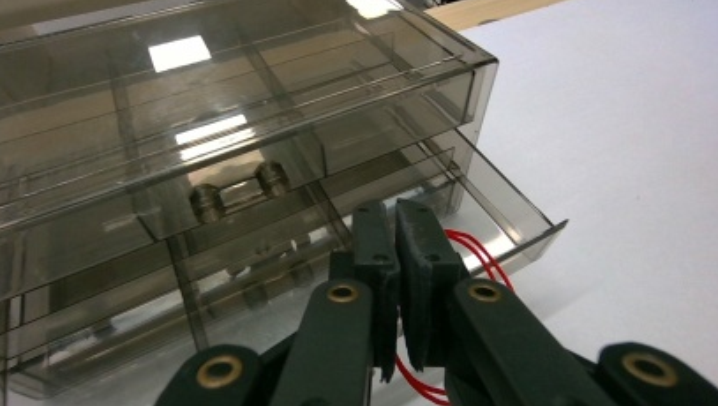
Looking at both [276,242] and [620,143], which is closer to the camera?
[276,242]

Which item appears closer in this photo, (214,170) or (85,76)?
(214,170)

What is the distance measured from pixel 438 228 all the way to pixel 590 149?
0.818 ft

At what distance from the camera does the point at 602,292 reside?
0.681 feet

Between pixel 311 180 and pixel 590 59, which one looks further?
pixel 590 59

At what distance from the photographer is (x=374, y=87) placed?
0.152 meters

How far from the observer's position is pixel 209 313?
0.194 m

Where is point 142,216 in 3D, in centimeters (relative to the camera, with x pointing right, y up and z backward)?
(-7.6, -0.5, -13.3)

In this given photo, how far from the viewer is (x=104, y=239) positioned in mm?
133

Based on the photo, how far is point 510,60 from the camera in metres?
0.360

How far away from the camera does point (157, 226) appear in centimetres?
14.0

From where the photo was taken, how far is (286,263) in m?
0.196

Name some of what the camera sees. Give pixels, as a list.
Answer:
- red rubber band (477, 253)

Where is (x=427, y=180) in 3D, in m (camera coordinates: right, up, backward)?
(0.038, 0.012, -0.212)

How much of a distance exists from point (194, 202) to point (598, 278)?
212 millimetres

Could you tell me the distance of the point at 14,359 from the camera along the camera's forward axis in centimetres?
15.2

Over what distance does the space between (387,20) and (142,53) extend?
0.129 metres

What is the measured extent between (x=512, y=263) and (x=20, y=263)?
0.590 ft
